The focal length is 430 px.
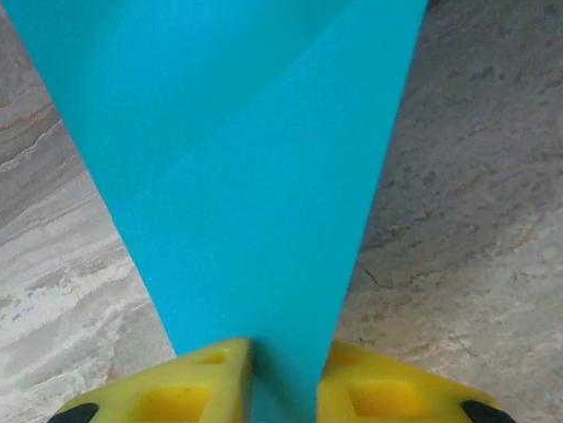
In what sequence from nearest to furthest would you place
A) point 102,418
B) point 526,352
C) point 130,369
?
point 102,418, point 526,352, point 130,369

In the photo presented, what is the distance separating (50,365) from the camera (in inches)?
4.78

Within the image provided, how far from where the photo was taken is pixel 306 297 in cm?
8.5

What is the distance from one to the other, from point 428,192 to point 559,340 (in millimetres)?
42

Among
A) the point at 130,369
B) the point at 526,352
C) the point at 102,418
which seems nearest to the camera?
the point at 102,418

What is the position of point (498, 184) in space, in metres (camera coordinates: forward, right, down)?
(0.096, 0.048, -0.006)

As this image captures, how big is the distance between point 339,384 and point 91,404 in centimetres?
3.8

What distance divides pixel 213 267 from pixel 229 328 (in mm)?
15

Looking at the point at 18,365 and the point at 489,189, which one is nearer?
the point at 489,189

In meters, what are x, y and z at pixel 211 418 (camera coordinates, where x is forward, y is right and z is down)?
(0.061, -0.010, 0.029)

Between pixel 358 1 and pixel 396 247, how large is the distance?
54mm

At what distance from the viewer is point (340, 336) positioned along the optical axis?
104mm

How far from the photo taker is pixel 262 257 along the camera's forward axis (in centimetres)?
9.4

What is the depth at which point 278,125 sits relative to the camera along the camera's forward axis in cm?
9.4

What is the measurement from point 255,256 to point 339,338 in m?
0.030

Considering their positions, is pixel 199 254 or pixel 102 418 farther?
pixel 199 254

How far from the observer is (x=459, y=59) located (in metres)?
0.097

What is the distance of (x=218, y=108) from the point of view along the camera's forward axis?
103 mm

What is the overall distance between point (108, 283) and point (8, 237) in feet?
0.119

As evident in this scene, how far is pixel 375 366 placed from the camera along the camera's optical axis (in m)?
0.076

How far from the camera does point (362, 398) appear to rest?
7.2 cm

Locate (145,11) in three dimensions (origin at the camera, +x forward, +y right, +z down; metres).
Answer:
(0.106, -0.034, -0.051)

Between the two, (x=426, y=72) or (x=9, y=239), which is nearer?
(x=426, y=72)
